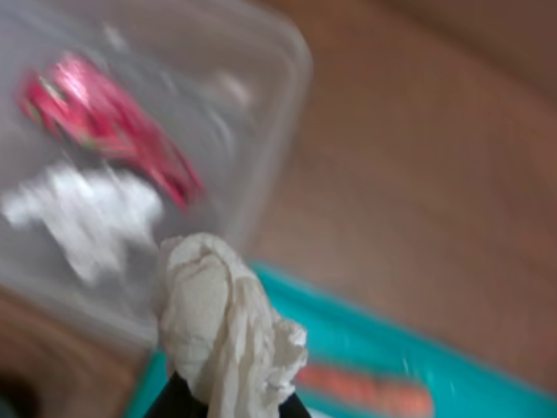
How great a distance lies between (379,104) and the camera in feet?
1.246

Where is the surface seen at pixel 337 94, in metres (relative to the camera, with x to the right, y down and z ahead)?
(0.049, -0.097, 0.371)

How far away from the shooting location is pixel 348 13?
0.398 meters

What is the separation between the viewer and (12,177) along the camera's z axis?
0.277m

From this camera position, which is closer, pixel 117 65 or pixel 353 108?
pixel 117 65

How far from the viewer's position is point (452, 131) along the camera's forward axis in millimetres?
392

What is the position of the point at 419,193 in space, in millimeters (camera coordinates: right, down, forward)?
(114, -13, 366)

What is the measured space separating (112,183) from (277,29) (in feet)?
0.669

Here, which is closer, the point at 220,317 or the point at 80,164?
the point at 220,317

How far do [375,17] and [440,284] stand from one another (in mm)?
242

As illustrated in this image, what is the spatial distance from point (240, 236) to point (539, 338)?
0.821 feet

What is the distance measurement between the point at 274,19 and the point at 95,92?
177mm

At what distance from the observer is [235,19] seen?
1.198 feet

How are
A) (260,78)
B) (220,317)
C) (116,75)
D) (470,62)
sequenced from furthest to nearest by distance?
(470,62) > (260,78) > (116,75) > (220,317)

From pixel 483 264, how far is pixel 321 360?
161 millimetres

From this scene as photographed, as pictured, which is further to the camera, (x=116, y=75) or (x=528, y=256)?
(x=528, y=256)

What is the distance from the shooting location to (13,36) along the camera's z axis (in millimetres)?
303

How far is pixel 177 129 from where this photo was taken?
31.8 centimetres

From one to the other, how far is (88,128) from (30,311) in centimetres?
12.6

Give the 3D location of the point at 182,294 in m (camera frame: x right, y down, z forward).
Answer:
(-0.015, 0.014, 0.067)

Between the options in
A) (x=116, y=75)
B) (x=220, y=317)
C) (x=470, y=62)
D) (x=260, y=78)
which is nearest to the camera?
(x=220, y=317)

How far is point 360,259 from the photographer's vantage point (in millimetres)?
335

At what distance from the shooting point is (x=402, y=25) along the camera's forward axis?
410mm
